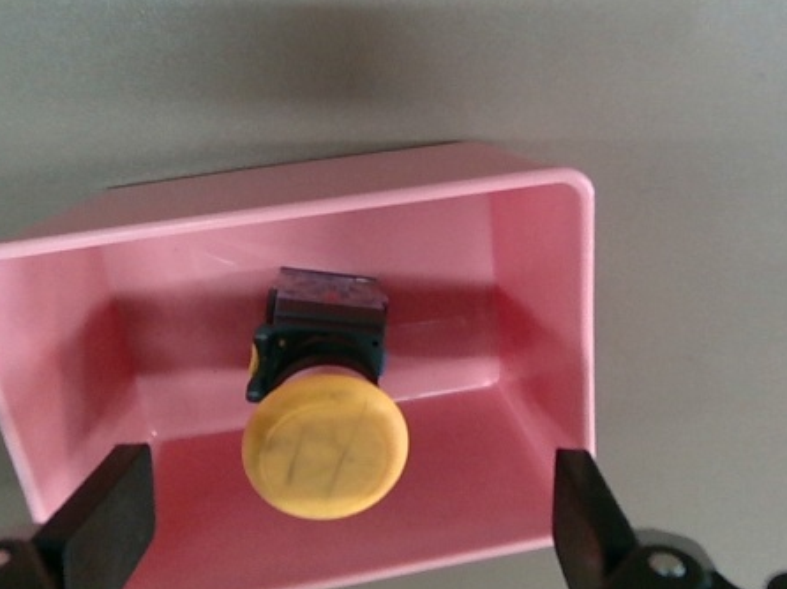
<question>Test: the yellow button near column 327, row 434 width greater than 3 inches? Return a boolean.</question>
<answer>false</answer>
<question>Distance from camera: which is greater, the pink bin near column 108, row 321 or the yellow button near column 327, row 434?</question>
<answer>pink bin</answer>
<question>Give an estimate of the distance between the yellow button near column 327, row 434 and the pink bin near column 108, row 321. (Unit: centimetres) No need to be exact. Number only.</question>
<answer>10</answer>
